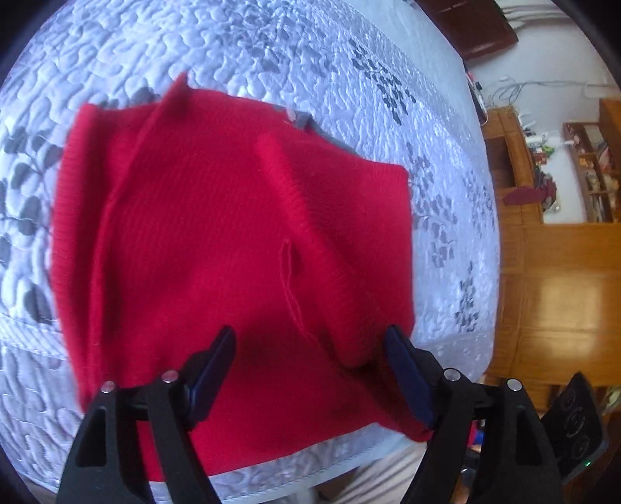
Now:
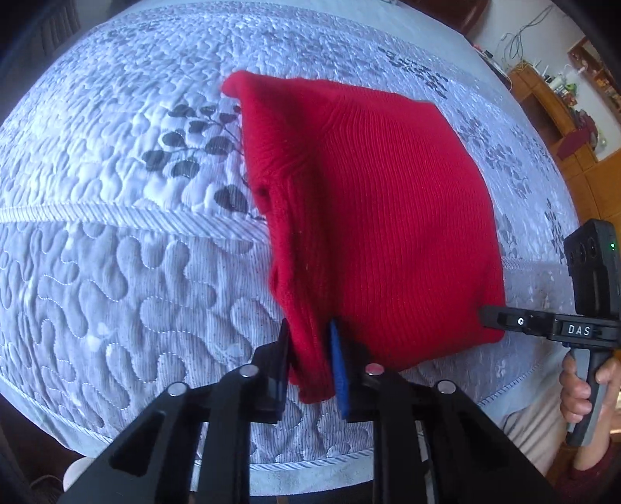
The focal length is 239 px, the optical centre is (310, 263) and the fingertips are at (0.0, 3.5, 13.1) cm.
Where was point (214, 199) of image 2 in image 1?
[24, 305]
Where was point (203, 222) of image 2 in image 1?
[19, 333]
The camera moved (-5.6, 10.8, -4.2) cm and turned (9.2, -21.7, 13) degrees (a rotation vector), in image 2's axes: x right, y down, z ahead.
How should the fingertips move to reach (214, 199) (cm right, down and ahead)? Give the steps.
Match in image 1: (24, 305)
Lens distortion: too large to triangulate
Depth ~ 14.0 cm
Right of the camera ~ -6.1 cm
Down from the camera ~ -4.1 cm
From the fingertips = (right, down, depth) - fingertips = (-6.1, -4.1, 14.0) - (0.0, 3.5, 13.1) = (-6.1, -7.6, 0.9) cm
Between the fingers? no
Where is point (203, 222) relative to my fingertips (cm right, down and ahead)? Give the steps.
Match in image 1: (19, 333)
Lens distortion: too large to triangulate
Depth ~ 13.3 cm
Right of the camera ~ -6.5 cm
Down from the camera ~ -2.5 cm
From the fingertips = (right, down, depth) - fingertips = (-6.5, -2.5, 13.3) - (0.0, 3.5, 13.1) = (-6.5, -6.0, 0.2) cm
Between the fingers? no
